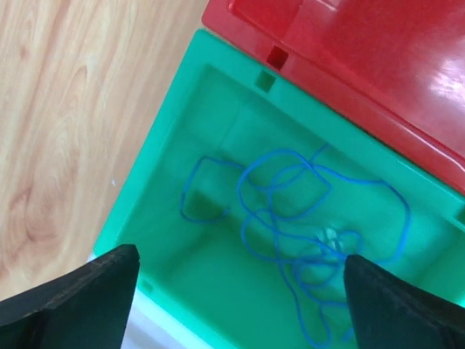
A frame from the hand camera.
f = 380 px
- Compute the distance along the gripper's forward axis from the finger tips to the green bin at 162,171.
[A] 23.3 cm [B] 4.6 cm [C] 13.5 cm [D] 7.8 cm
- [B] 4.6 cm
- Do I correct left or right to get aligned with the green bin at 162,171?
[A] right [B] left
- [B] left
